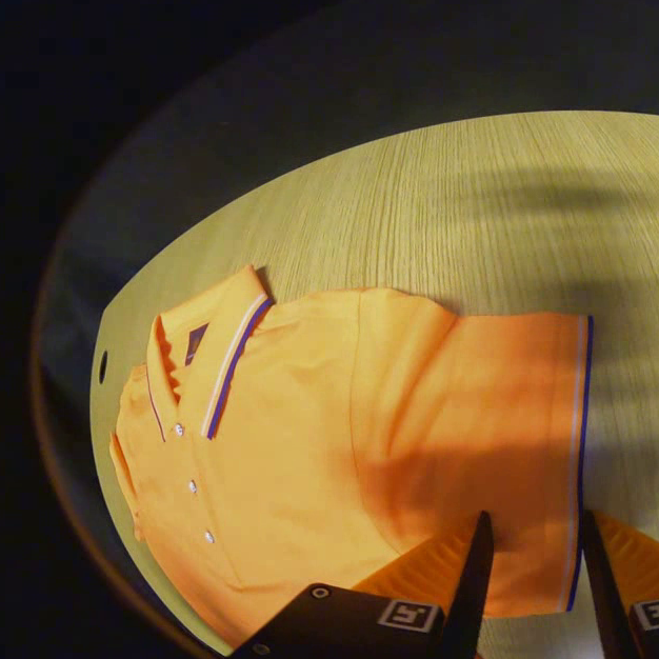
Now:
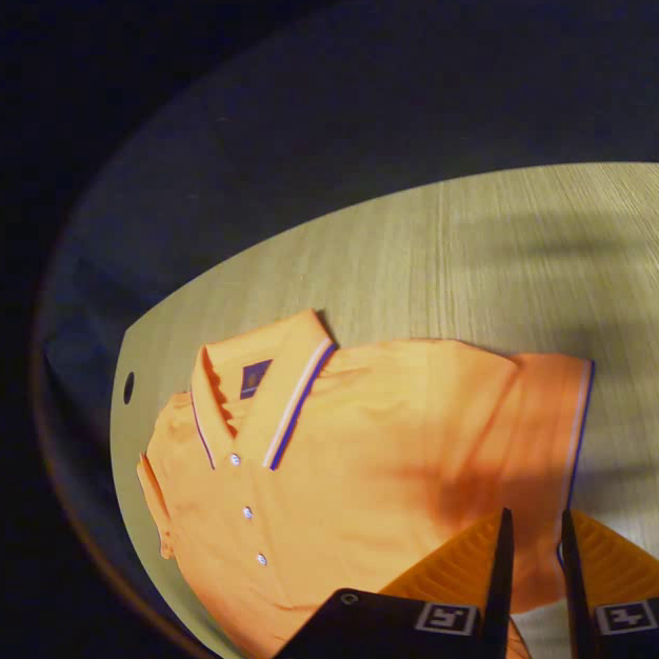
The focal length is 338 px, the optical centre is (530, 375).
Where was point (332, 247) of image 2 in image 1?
[284, 204]
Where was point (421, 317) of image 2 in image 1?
[360, 267]
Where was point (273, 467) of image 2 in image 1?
[210, 436]
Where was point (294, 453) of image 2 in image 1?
[228, 419]
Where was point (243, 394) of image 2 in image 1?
[187, 360]
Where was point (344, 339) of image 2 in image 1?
[281, 295]
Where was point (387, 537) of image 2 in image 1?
[315, 515]
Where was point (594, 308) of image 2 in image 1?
[555, 251]
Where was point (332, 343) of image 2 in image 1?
[267, 299]
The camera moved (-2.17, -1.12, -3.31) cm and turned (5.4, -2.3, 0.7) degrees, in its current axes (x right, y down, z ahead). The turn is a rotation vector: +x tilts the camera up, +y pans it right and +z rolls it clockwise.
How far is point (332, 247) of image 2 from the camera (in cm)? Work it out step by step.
In image 1: (284, 204)
Lens distortion: too large to triangulate
Depth by eye ≈ 24.8 cm
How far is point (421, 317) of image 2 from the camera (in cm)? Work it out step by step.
In image 1: (360, 267)
Lens distortion: too large to triangulate
Depth by eye ≈ 21.7 cm
